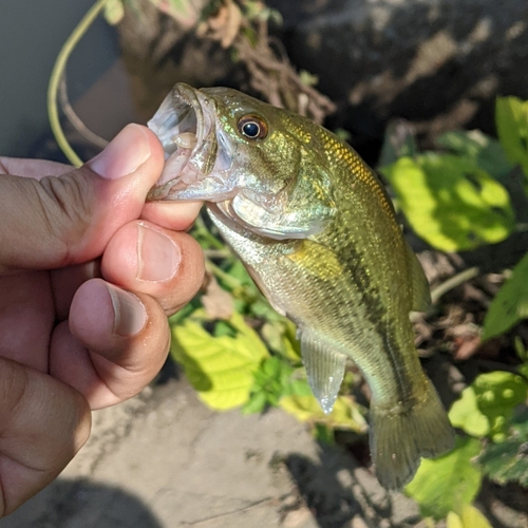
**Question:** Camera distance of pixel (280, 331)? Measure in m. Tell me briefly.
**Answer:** The camera sees pixel (280, 331) at a depth of 0.366 m.

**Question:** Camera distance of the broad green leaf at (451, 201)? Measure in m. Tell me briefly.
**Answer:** The camera sees the broad green leaf at (451, 201) at a depth of 0.322 m.

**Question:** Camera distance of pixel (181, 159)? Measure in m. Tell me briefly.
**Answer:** The camera sees pixel (181, 159) at a depth of 0.240 m.

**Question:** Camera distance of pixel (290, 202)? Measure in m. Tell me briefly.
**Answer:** The camera sees pixel (290, 202) at a depth of 0.243 m.

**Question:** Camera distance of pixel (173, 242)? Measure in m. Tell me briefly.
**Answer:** The camera sees pixel (173, 242) at a depth of 0.259 m.

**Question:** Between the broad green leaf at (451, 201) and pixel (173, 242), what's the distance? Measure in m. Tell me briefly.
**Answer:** Between the broad green leaf at (451, 201) and pixel (173, 242), the distance is 0.125 m.

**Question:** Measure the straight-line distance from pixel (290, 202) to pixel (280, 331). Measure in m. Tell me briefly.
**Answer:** The estimated distance from pixel (280, 331) to pixel (290, 202) is 0.133 m.

